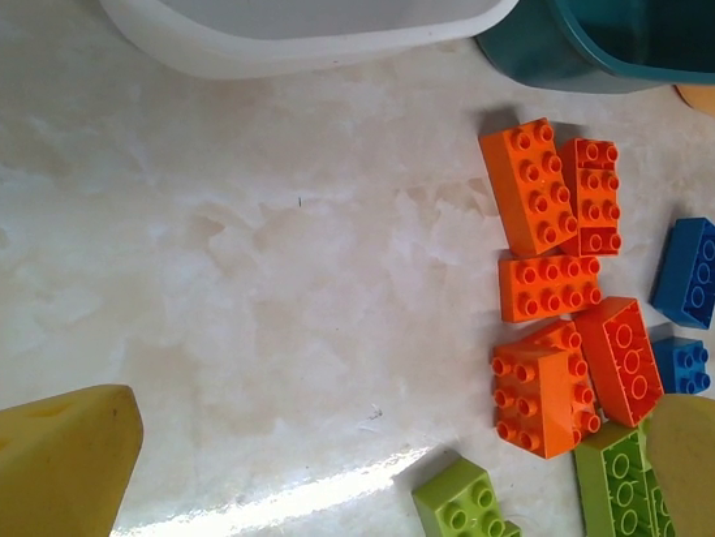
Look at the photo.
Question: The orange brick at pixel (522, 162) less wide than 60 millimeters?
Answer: yes

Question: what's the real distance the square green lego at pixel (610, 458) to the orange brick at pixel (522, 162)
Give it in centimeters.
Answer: It's about 16.6 centimeters.

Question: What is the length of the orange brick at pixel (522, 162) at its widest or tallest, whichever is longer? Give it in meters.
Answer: Best guess, 0.061 meters.

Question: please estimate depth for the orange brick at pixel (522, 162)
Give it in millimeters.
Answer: Its depth is about 252 millimeters.

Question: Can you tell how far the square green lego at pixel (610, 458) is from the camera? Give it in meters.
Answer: About 0.273 meters.

